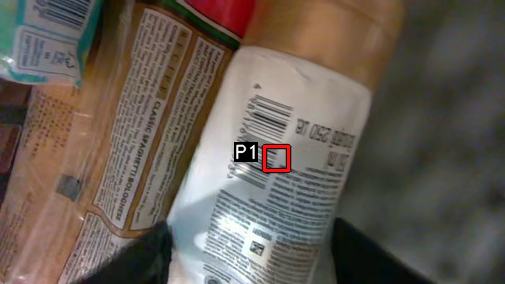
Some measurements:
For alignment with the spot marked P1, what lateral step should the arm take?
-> Right: 0.7 centimetres.
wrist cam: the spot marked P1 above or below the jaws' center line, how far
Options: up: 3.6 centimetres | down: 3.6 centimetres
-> up: 3.6 centimetres
